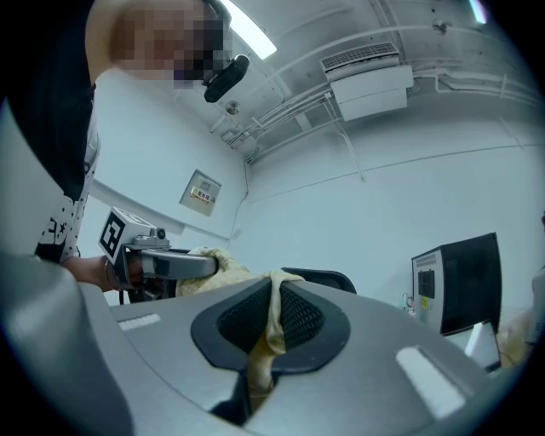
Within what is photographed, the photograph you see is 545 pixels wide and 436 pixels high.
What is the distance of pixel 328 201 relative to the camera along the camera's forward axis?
1.271 meters

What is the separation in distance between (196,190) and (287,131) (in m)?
1.736

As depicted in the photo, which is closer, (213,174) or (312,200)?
(312,200)

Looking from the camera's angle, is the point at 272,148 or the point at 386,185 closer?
the point at 386,185

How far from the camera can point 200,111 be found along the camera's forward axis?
1572mm

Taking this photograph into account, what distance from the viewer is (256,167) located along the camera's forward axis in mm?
2436

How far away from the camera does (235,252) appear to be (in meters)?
1.844

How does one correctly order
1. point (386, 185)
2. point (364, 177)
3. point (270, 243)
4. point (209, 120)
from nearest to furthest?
point (386, 185) < point (364, 177) < point (270, 243) < point (209, 120)

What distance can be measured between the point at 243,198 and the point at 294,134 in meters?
1.430

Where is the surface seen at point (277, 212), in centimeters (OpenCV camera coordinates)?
(6.1, -5.0, 164.9)

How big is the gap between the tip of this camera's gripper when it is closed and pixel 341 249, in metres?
1.117

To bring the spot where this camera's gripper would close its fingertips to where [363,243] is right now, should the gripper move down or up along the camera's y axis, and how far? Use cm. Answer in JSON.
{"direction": "down", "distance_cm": 17.5}

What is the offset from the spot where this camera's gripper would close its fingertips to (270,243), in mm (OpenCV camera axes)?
(-18, 277, 1402)

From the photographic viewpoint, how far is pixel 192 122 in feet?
5.137

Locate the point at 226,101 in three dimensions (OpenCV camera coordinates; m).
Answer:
(-0.703, -1.741, 1.504)

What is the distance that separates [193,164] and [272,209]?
1288 millimetres

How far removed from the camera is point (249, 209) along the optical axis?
2019 mm

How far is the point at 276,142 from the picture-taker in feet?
7.056

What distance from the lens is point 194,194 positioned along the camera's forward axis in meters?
1.564

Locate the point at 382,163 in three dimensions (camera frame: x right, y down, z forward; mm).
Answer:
(1126, -536, 1021)

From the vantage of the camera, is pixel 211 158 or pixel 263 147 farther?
pixel 263 147

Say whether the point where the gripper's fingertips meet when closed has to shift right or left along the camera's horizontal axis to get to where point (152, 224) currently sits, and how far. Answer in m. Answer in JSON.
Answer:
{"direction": "left", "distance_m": 1.392}

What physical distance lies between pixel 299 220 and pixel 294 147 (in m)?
1.321

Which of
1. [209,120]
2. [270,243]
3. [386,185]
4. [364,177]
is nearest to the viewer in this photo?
[386,185]

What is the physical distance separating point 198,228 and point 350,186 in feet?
6.103

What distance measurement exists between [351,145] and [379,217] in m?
0.905

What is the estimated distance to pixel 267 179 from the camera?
2058 millimetres
